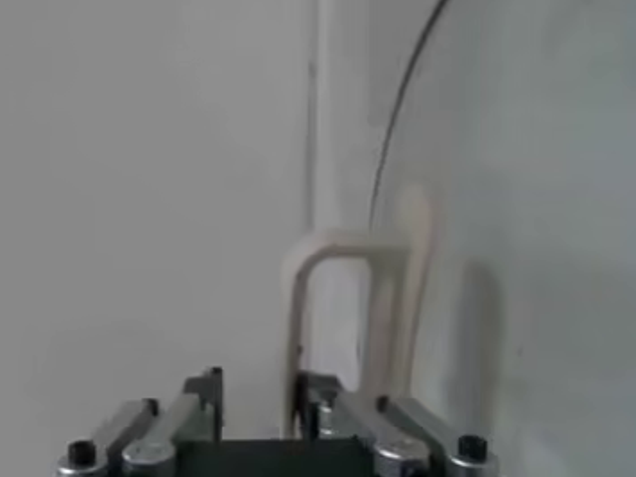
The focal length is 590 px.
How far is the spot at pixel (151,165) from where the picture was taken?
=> 56.1cm.
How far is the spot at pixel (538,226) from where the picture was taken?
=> 19.9cm.
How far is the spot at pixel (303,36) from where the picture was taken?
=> 56.6cm.
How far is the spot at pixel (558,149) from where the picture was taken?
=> 18.9cm.
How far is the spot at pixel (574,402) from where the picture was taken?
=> 18.2cm.
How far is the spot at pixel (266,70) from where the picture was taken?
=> 56.6cm.
